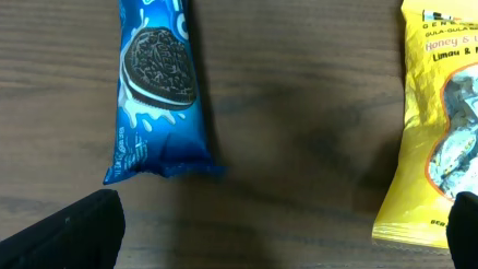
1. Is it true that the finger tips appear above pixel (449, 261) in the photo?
yep
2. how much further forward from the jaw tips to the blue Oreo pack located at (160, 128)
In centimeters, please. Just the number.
7
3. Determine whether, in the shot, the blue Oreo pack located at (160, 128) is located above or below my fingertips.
above
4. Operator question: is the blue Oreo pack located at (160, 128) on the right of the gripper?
nope
